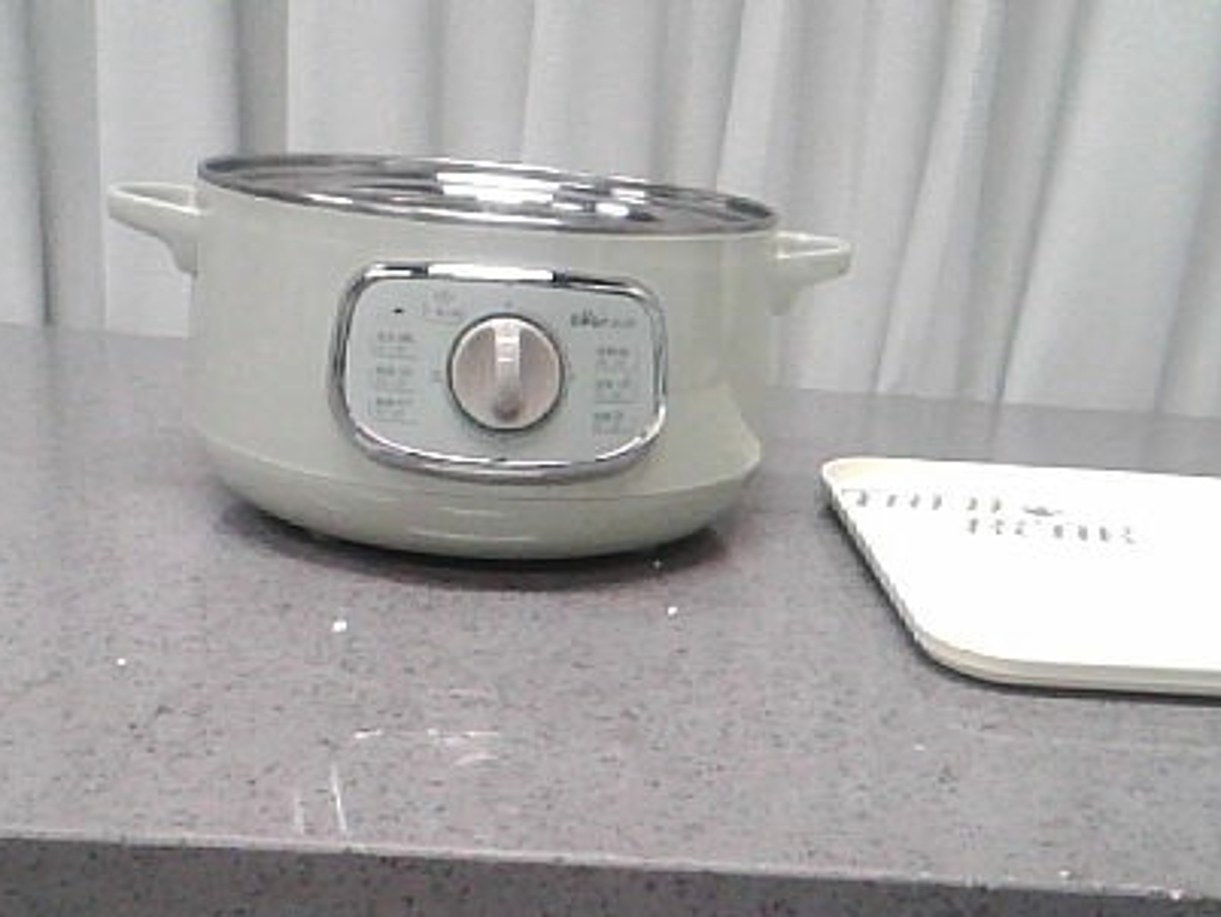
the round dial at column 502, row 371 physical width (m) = 0.04
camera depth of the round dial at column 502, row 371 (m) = 0.51
